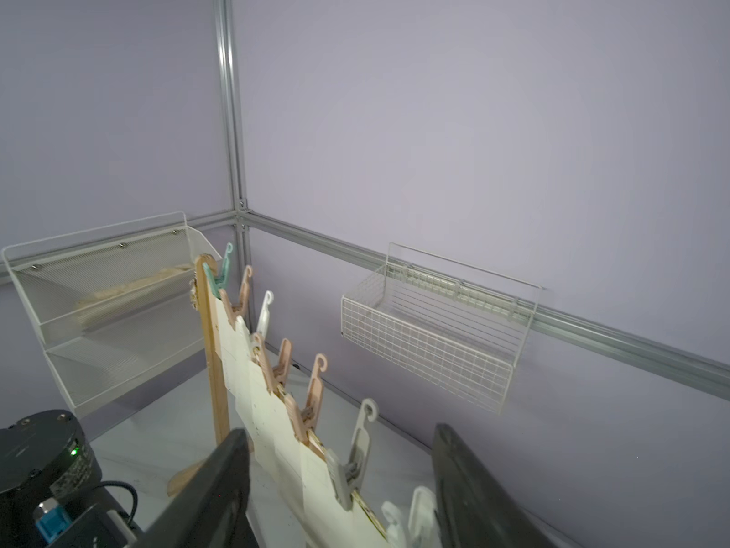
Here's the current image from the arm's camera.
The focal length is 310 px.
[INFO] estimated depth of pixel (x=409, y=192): 576 mm
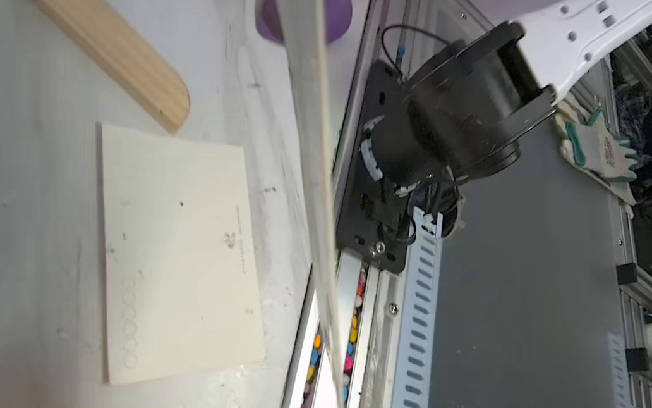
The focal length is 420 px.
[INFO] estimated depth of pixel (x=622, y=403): 528 mm
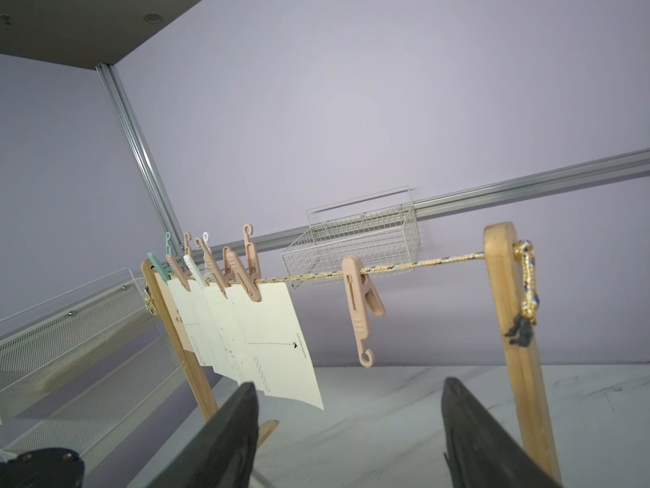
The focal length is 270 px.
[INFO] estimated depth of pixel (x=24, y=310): 617 mm
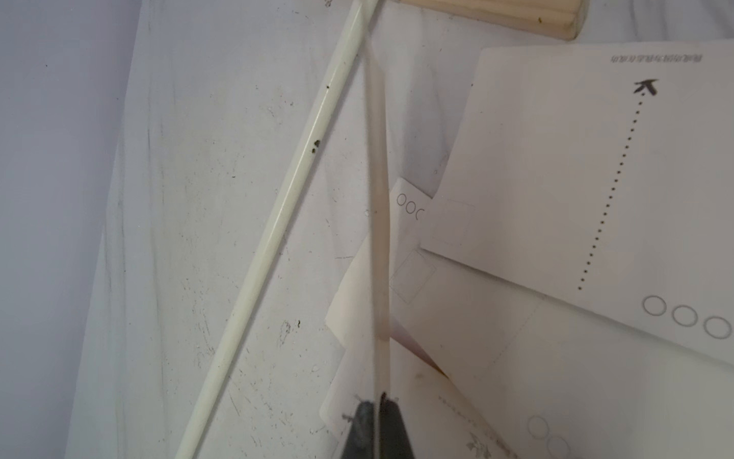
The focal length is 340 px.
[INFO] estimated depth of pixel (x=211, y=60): 352 mm
